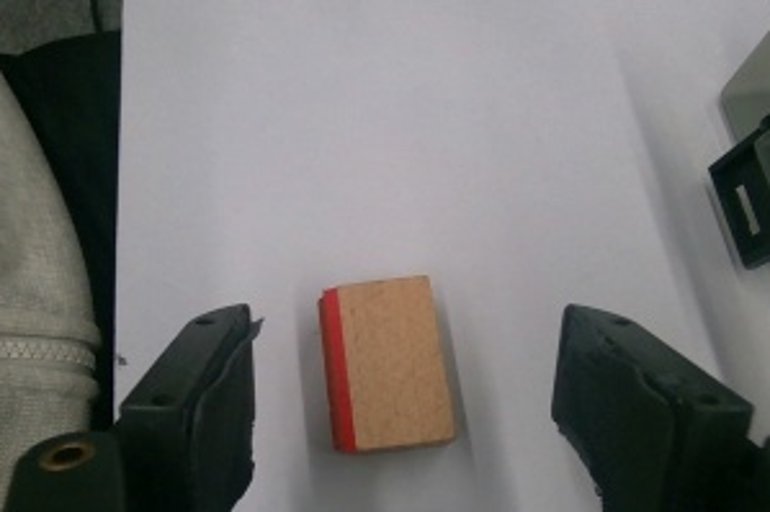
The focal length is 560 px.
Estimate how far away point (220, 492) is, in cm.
7.7
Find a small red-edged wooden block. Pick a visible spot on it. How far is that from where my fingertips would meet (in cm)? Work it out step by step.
Where the fingertips would meet: pixel (401, 341), depth ≈ 11.2 cm
Small red-edged wooden block: pixel (390, 402), depth ≈ 11.2 cm
Forward = object depth − fingertip depth = 11.2 − 11.2 = 0.0 cm
Right of the fingertips ≈ -0.2 cm
Down from the fingertips ≈ 1.2 cm
Straight-line distance = √(forward² + right² + down²) = √(0.0² + (-0.2)² + 1.2²) = 1.2 cm
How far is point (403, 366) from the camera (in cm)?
11.5
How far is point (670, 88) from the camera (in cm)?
15.0
